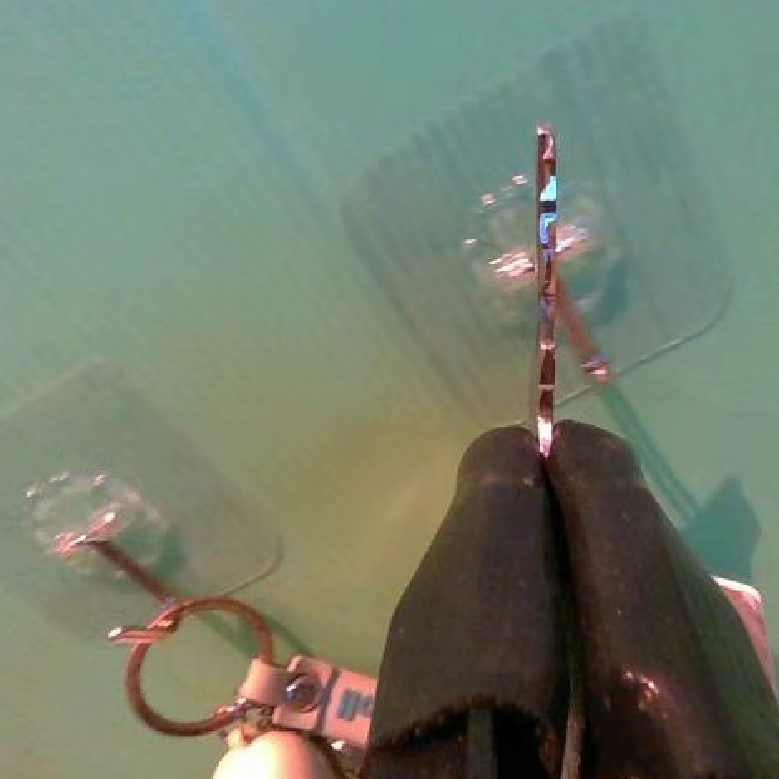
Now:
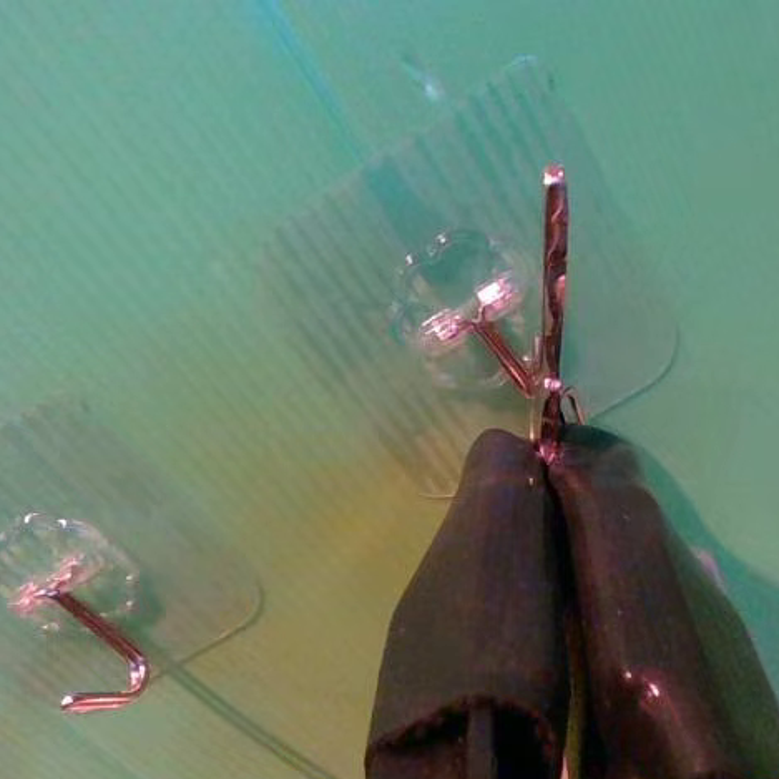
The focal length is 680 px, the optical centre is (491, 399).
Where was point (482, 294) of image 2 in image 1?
moved
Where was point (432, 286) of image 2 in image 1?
moved
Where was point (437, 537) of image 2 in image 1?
on the gripper
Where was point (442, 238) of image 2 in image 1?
moved
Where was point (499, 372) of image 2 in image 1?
moved
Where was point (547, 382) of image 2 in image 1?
moved
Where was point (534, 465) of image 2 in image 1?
on the gripper
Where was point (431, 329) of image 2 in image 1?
moved
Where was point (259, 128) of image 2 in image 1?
out of view
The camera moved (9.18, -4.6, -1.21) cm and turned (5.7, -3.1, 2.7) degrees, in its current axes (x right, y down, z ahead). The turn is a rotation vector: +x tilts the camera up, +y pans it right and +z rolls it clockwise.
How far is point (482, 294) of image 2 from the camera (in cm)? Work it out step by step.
Same point in image 1: it moved, so can't triangulate
Estimated depth ≈ 10.7 cm
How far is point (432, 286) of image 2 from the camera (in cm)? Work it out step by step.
Same point in image 1: it moved, so can't triangulate
Estimated depth ≈ 10.6 cm
